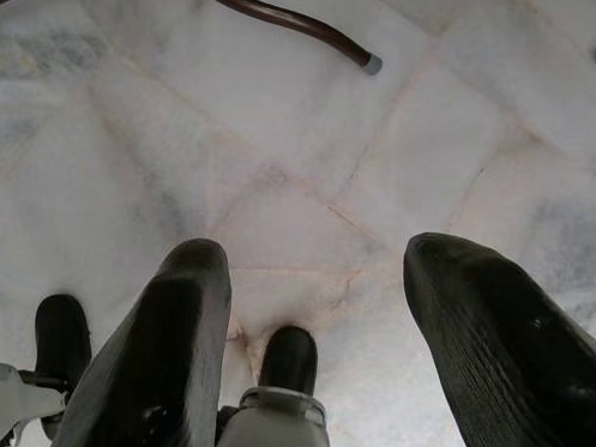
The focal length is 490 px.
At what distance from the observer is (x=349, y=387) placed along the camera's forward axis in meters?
0.635

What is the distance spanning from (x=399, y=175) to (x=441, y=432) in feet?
1.105

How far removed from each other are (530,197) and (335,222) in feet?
0.871

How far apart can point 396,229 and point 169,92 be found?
1.228ft

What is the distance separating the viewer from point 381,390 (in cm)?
63.5

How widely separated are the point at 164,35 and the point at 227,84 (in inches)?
4.84

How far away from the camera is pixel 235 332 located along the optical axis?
645mm

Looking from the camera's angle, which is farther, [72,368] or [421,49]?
[421,49]

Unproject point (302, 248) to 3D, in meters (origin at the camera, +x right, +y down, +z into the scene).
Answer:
(0.006, 0.035, 0.659)

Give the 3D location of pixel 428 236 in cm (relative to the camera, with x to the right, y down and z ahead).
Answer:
(2.8, 0.3, 10.6)

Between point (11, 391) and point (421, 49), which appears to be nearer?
point (11, 391)

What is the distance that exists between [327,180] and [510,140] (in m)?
0.256

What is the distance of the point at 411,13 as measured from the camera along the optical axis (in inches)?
27.79

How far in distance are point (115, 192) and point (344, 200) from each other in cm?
32.1

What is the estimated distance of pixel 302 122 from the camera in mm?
683

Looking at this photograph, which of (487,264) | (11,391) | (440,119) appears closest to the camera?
(487,264)

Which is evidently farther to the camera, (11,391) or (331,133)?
(331,133)

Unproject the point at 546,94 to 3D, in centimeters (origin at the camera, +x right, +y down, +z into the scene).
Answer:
(34.3, -18.0, 69.2)

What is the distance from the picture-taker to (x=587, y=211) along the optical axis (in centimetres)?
67.1

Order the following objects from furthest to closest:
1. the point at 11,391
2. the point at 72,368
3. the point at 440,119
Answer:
the point at 440,119
the point at 72,368
the point at 11,391

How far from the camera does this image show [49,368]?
23.24 inches

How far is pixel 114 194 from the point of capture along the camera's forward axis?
66.9cm

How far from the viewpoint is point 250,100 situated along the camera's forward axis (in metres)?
0.687
